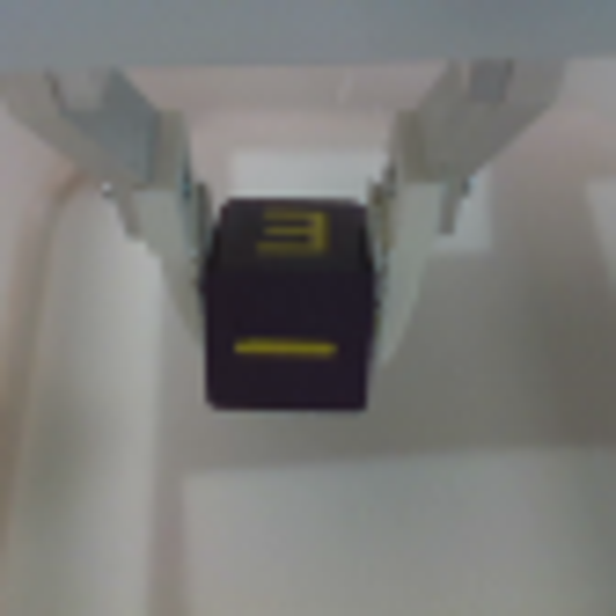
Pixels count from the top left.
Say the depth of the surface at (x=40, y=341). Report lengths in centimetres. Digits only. 25.7
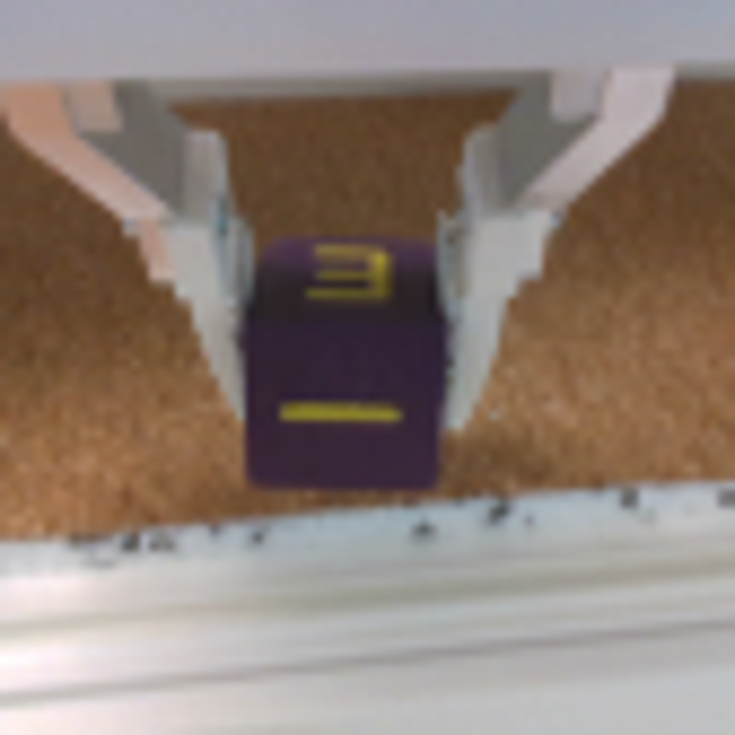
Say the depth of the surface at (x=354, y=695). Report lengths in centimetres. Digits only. 18.4
